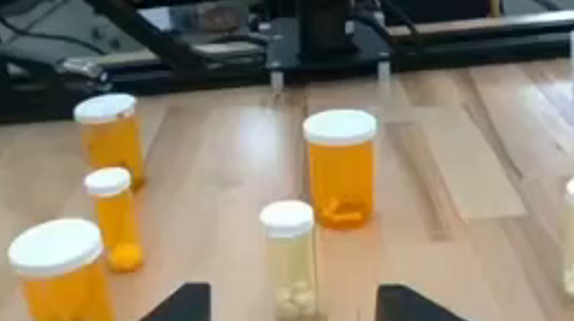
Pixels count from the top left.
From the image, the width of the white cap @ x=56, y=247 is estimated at 0.043 m.
